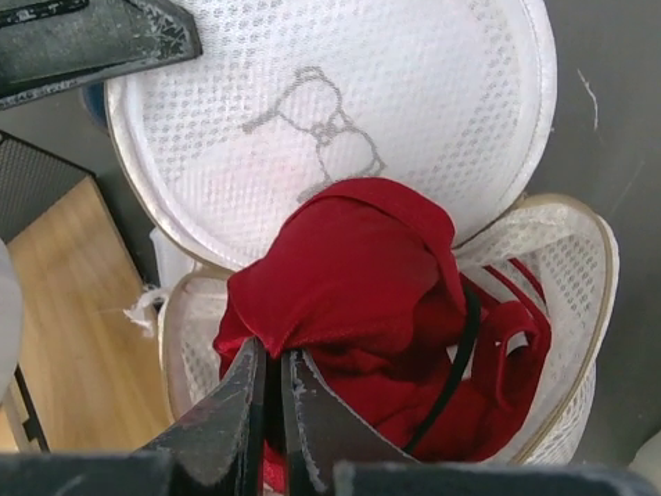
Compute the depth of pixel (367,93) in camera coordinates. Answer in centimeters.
About 20.4 cm
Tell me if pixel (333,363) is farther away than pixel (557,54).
No
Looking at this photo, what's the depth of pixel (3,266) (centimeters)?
About 23.2 cm
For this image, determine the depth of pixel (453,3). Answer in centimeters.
About 18.3 cm
